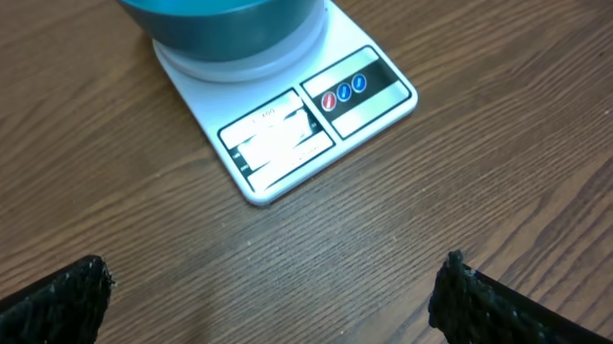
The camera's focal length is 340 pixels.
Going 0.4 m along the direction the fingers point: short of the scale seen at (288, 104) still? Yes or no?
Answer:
no
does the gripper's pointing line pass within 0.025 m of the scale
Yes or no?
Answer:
yes
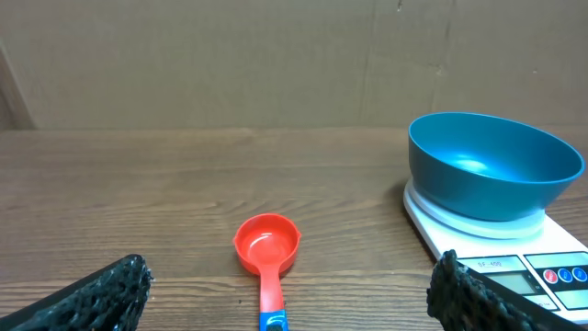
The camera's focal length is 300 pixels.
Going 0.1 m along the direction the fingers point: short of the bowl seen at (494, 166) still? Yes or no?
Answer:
yes
